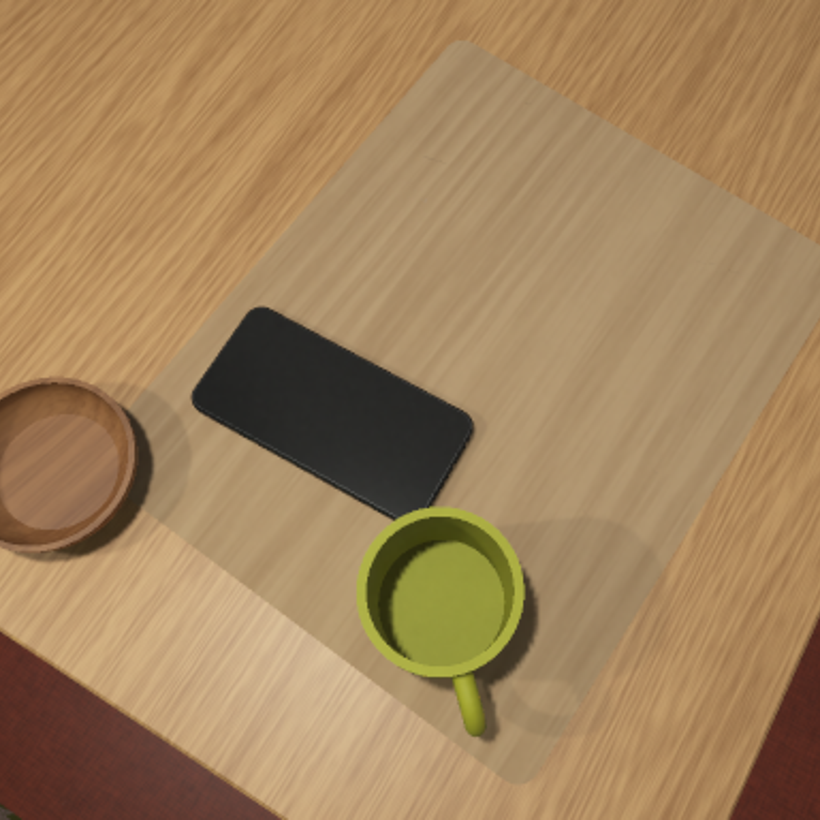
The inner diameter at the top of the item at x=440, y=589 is 68 millimetres.
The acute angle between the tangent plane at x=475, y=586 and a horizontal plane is 0°.
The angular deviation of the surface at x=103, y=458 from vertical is 90°.
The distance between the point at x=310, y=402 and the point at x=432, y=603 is 129 millimetres.
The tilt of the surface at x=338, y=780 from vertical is 90°.
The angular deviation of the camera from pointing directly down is 19°.
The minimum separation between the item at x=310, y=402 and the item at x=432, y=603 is 7 millimetres.
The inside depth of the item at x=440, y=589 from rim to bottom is 56 millimetres.
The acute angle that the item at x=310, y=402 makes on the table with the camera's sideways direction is 30°.
